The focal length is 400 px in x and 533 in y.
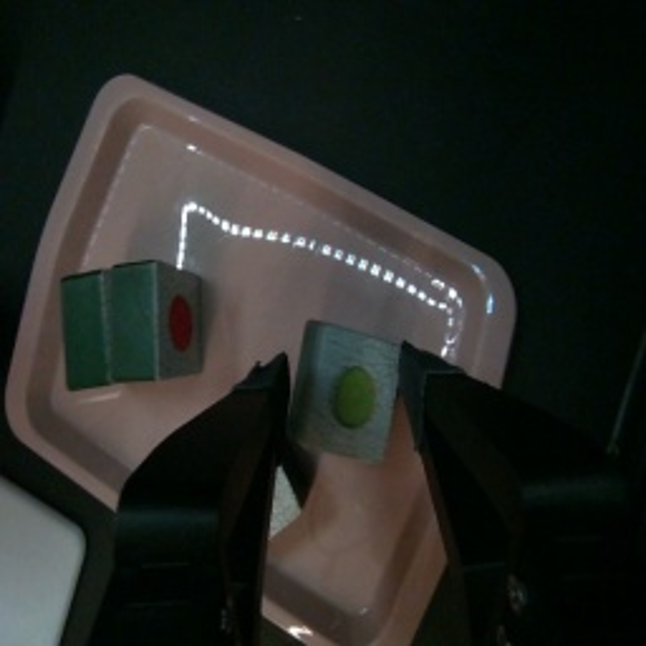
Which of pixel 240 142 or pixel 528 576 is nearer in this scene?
pixel 528 576

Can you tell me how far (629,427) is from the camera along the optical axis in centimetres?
16.0

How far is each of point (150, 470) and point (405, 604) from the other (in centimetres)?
13.1

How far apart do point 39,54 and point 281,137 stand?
0.464 feet

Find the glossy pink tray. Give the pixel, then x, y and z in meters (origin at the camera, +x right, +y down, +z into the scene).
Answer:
[278, 177], at (-0.022, -0.050, 0.181)

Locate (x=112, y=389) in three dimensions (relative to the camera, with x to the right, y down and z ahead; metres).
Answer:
(-0.105, 0.024, 0.193)

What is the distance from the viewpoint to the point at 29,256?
0.205 meters

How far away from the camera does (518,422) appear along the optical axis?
0.285ft

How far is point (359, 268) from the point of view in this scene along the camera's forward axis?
0.177m

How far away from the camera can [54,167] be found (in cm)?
20.5

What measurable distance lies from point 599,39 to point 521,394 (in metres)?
0.119

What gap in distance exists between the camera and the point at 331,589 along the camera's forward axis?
17.5 cm

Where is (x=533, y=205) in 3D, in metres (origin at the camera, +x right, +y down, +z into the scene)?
(0.089, -0.038, 0.168)

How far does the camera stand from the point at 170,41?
7.78 inches

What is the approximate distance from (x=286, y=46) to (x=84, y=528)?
20.2cm

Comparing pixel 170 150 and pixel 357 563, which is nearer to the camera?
pixel 357 563

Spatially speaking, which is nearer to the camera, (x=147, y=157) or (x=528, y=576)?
(x=528, y=576)

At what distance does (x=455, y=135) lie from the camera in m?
0.174
